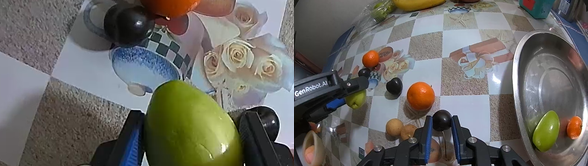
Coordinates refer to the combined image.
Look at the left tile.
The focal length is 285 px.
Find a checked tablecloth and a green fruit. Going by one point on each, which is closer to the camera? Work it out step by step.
Checked tablecloth: at (0, 88), depth ≈ 14.5 cm
Green fruit: at (193, 146), depth ≈ 9.3 cm
Comparison: 9.3 < 14.5
Closer: green fruit
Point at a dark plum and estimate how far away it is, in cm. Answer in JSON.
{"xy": [128, 24], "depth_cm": 15.3}
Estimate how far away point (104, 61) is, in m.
0.167
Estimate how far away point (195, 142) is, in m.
0.094
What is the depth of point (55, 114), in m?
0.150
